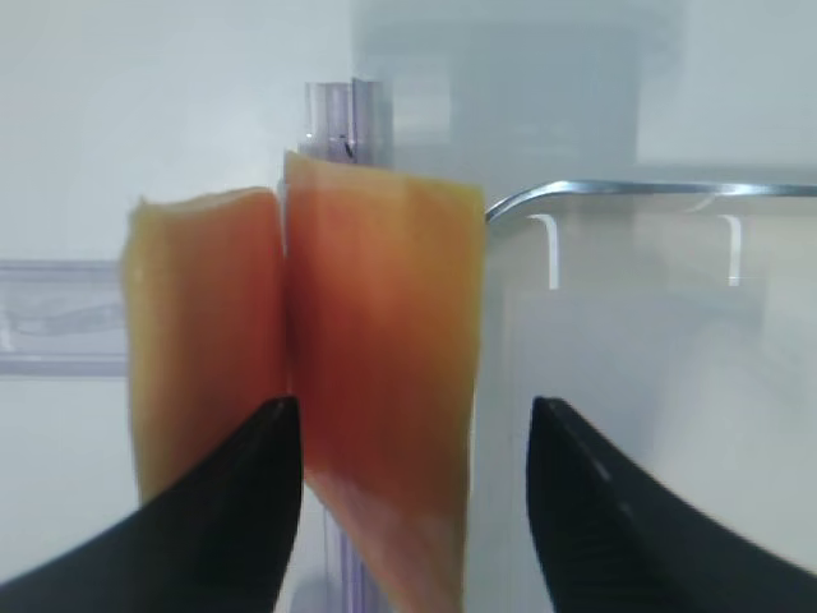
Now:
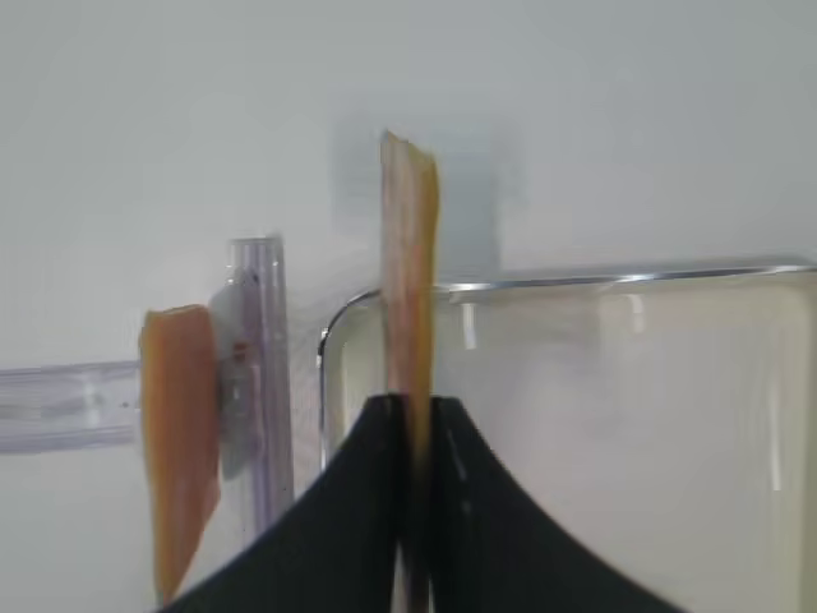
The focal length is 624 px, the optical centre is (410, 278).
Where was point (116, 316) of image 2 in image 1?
[143, 193]
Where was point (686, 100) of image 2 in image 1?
out of view
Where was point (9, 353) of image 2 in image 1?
out of view
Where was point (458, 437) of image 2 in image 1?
on the gripper
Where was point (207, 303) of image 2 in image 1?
[273, 184]
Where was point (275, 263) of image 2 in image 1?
[377, 130]
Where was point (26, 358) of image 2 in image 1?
[19, 243]
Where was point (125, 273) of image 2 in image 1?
[155, 129]
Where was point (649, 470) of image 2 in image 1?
out of view
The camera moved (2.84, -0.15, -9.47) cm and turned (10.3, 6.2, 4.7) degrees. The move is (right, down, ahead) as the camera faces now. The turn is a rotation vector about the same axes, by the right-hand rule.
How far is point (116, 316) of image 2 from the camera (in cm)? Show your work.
In image 1: (143, 193)
Lens distortion: small
With the camera's turn undone = (143, 193) rotated by (-10.3, -6.2, -4.7) degrees = (59, 330)
Disparity in x = 59 - 116 = -57 px
Pixels from centre = 59 - 410 = -351 px
Depth = (focal length * move right - pixels from centre * move ahead) / disparity = (624 * 2.84 - (-351) * (-9.47)) / (-57) = (1772.16 - 3323.97) / (-57) = -1551.81 / (-57) = 27.2 cm
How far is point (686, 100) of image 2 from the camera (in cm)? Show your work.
In image 1: out of view, so can't triangulate
Depth ≈ 28.2 cm
